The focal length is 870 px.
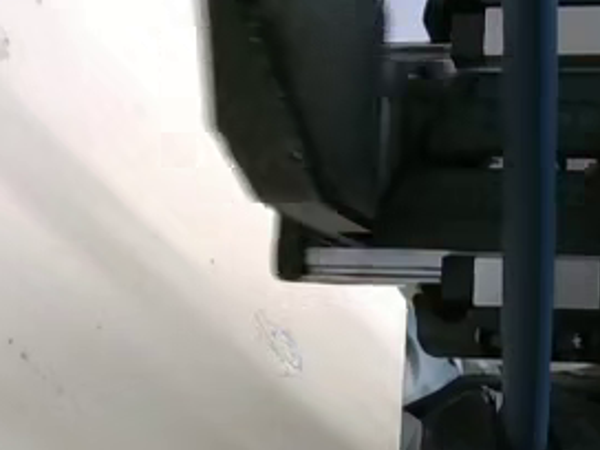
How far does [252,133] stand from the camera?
0.279 ft

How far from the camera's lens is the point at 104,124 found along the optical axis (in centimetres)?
31.0

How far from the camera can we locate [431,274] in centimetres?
12.7

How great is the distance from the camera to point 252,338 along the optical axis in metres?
0.293

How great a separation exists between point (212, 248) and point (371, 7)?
0.214 m

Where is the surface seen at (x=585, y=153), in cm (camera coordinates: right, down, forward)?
(4.2, -1.1, 12.5)

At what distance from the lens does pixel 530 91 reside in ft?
0.232

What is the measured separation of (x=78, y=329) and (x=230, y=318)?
65 millimetres

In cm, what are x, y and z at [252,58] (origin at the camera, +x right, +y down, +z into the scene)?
(-0.4, -1.4, 7.8)

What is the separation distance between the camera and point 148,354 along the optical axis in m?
0.250

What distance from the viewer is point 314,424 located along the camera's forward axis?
0.288 m

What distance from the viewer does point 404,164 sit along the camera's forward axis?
0.134 m

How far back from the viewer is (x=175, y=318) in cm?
27.0

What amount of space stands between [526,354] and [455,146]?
0.064 meters

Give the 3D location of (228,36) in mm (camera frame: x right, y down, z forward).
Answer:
(-6, -16, 77)
